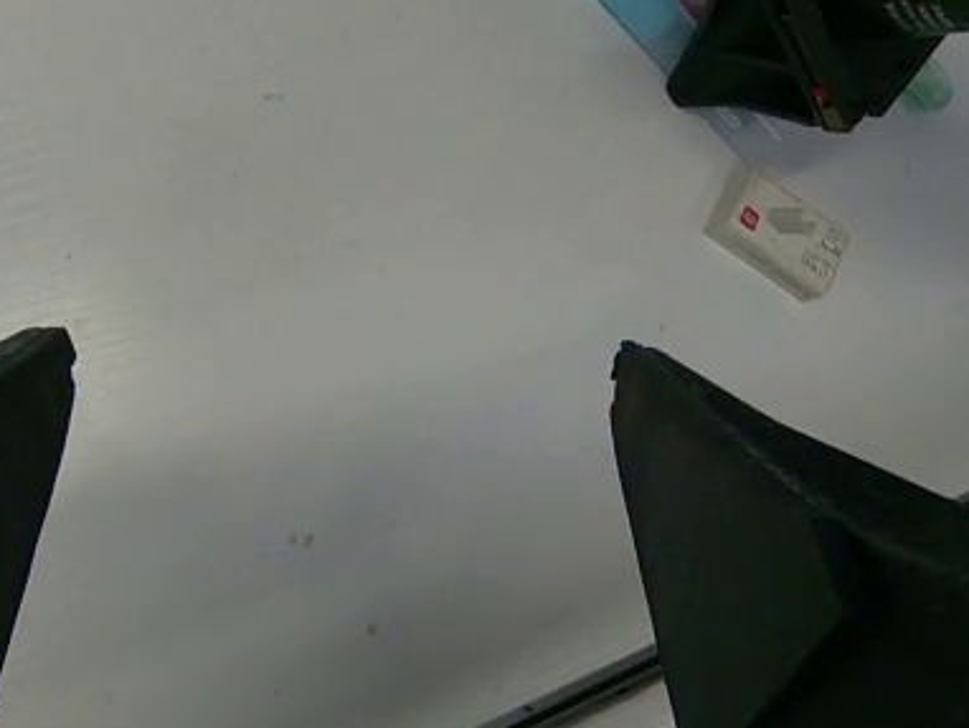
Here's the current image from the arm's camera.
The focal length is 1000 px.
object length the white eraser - 2 in.
